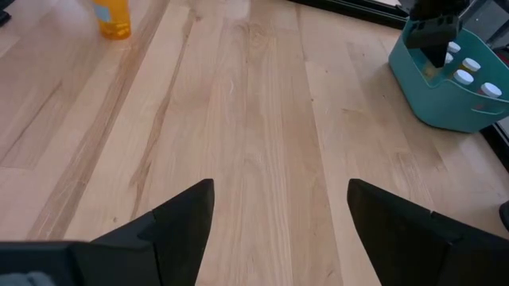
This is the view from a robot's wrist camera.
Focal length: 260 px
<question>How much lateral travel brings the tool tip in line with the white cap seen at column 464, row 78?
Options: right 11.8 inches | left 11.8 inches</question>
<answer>right 11.8 inches</answer>
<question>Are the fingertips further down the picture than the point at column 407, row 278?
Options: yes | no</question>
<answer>no</answer>
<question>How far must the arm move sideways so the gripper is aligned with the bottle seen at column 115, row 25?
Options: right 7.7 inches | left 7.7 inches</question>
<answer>left 7.7 inches</answer>
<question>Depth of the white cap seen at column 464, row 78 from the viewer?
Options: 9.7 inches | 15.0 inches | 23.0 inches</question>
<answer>15.0 inches</answer>
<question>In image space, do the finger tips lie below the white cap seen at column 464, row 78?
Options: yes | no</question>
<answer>yes</answer>
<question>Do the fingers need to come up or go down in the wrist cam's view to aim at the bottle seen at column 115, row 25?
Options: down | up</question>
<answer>up</answer>
